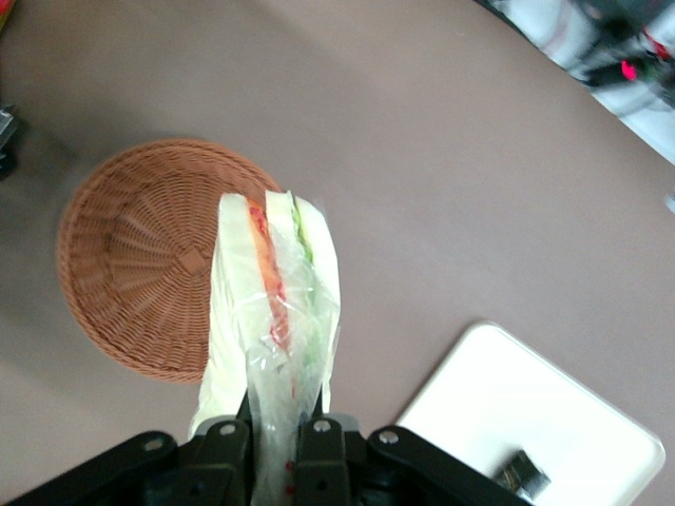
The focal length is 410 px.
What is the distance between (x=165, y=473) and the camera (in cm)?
10.3

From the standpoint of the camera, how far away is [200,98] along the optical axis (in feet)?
1.66

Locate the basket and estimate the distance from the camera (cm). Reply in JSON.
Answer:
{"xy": [138, 265], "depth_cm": 52.5}

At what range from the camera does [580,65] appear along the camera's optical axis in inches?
19.90

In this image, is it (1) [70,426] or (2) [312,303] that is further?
(1) [70,426]

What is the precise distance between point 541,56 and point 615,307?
357 millimetres

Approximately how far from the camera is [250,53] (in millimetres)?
501

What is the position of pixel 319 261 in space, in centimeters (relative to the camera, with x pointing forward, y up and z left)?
(15.7, -0.1, 0.8)

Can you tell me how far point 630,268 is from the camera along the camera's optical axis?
0.57 meters

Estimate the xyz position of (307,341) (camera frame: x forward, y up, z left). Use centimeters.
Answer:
(13.6, -2.7, 1.1)

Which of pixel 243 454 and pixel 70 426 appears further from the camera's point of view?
pixel 70 426

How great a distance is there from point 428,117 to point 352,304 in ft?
0.86

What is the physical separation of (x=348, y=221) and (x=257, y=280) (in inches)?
15.80

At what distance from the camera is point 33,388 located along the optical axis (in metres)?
0.55

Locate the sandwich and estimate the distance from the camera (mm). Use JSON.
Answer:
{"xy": [276, 306], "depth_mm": 138}

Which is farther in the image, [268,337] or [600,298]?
[600,298]

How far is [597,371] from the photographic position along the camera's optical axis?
1.927ft

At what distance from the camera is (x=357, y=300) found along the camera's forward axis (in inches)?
21.87
